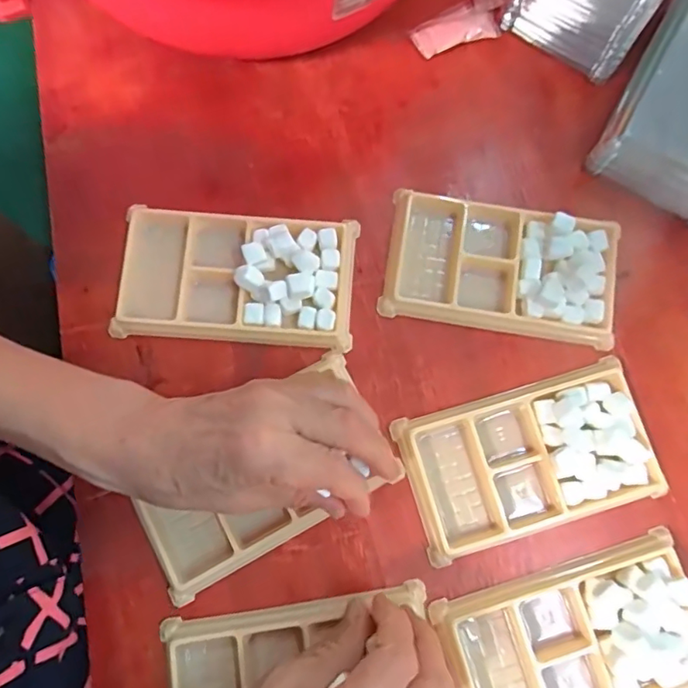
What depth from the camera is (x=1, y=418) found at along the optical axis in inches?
9.53

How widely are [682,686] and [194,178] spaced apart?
387 mm

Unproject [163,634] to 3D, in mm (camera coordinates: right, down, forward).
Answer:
(-94, 152, 279)

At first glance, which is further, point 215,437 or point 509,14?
point 509,14

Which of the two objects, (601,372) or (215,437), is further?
(601,372)

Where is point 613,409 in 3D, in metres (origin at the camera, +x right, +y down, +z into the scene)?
(0.150, 0.036, 0.298)

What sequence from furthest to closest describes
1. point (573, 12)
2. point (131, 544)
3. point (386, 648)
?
point (573, 12)
point (131, 544)
point (386, 648)

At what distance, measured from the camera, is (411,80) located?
1.120 ft

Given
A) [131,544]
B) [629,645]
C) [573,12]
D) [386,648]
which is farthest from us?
[573,12]

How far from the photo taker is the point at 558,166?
338mm

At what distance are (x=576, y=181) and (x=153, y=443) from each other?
0.292 metres

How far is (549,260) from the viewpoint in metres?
0.319

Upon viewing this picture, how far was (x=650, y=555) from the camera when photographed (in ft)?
0.934

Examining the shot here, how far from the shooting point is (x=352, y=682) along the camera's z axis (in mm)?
222

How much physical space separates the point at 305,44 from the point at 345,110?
44mm

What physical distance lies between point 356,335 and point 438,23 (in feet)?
0.684

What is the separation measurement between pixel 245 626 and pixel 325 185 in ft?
0.824

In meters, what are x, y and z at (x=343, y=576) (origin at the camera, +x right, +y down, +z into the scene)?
(0.000, 0.126, 0.290)

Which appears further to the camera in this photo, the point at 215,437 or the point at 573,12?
the point at 573,12

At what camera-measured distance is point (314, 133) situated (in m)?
0.336

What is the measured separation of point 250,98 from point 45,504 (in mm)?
272

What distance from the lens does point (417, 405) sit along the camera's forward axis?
0.308 metres

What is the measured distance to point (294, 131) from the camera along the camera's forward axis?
33.4 centimetres
